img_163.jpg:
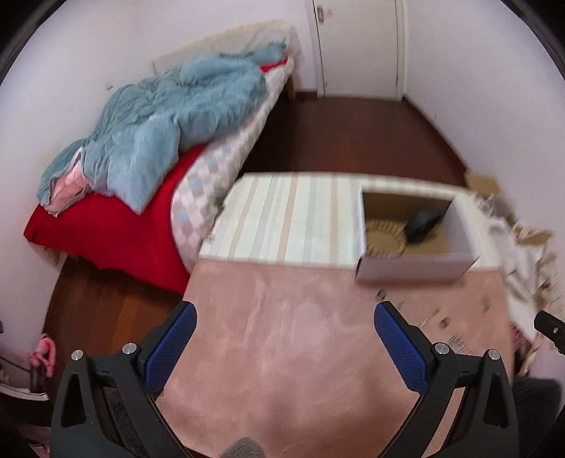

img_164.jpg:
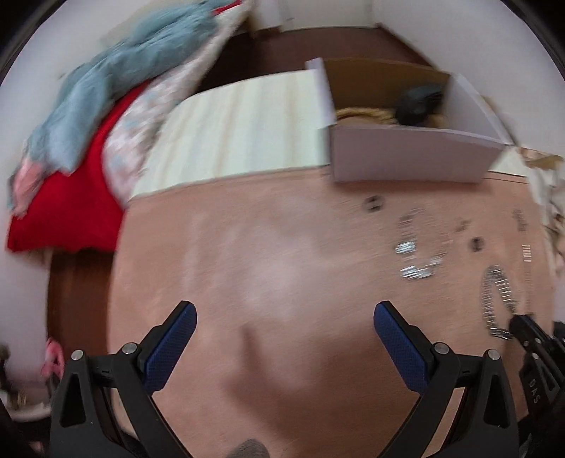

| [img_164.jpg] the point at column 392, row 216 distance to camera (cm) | 17.2 |
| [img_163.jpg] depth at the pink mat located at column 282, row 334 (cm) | 27.3 |
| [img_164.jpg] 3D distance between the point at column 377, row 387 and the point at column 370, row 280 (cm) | 8.9 |
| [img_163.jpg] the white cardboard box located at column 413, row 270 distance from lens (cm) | 25.4 |
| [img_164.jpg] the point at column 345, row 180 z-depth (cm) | 18.9 |
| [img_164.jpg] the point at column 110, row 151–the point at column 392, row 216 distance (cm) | 44.2 |
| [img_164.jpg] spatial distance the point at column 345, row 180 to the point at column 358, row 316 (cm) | 11.9 |
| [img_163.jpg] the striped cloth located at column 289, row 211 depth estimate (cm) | 39.9 |
